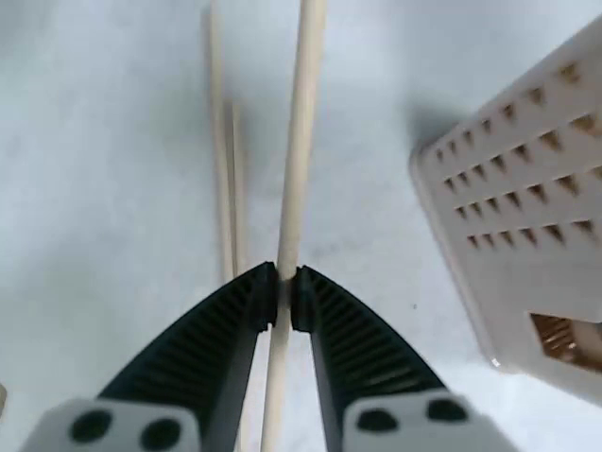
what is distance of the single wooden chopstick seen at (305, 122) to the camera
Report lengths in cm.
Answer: 12.6 centimeters
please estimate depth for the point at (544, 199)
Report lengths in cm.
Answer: 15.4 centimeters
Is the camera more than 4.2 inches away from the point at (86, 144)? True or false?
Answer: True
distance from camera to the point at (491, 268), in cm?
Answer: 20.7 centimeters
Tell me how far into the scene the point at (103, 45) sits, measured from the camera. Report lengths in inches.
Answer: 9.3 inches
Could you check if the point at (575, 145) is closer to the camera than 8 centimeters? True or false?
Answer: False
